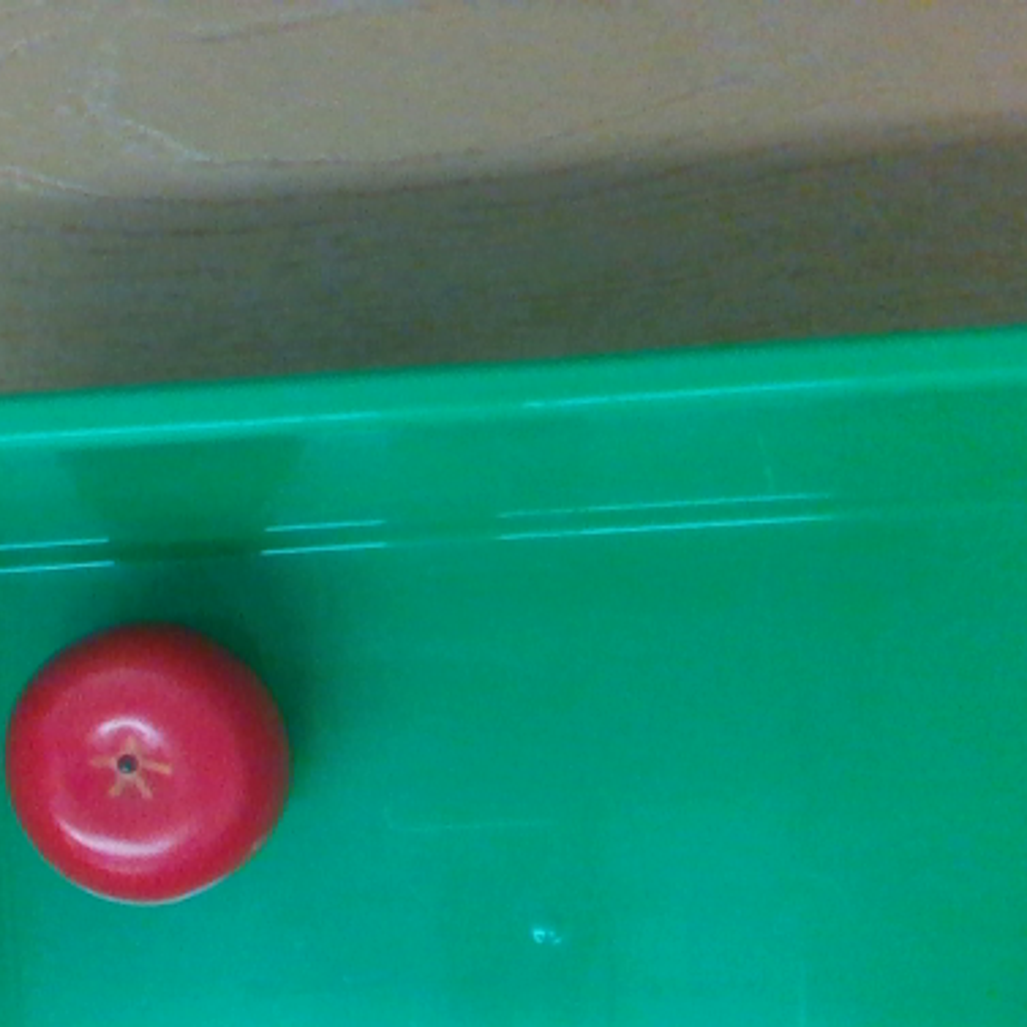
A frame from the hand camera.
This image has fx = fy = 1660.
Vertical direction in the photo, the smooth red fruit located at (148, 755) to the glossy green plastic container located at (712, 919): down.
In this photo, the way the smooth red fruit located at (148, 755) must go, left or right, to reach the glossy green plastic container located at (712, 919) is right.
